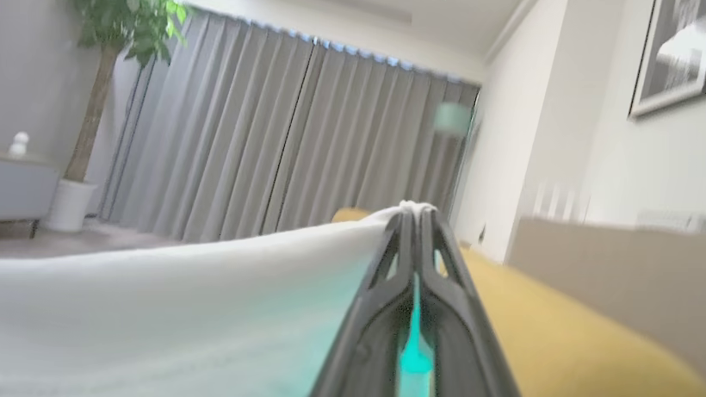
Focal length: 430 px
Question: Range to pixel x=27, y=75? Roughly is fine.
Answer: 2.9 m

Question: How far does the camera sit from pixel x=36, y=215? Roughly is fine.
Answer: 2.8 m

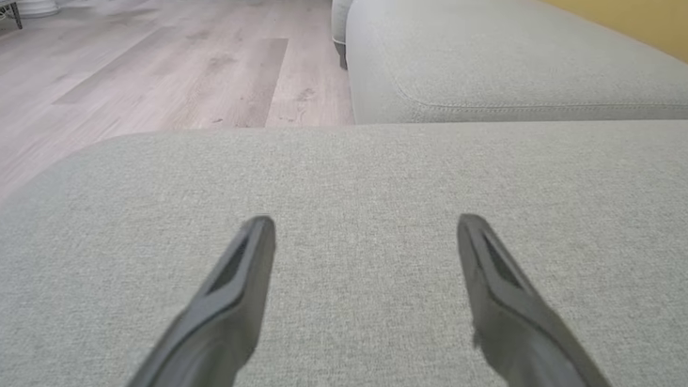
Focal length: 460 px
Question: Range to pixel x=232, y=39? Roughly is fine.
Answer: 2.3 m

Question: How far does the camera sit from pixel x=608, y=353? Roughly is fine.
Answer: 0.2 m

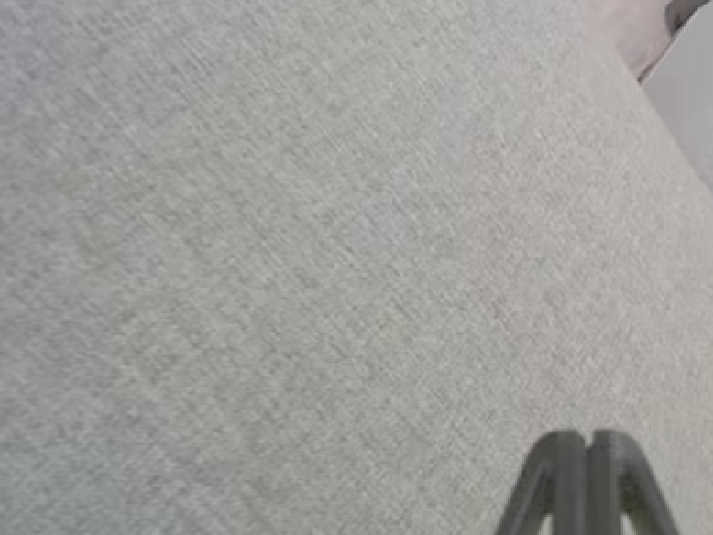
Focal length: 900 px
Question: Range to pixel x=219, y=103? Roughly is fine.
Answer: 0.2 m

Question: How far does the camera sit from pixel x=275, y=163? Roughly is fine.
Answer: 0.2 m

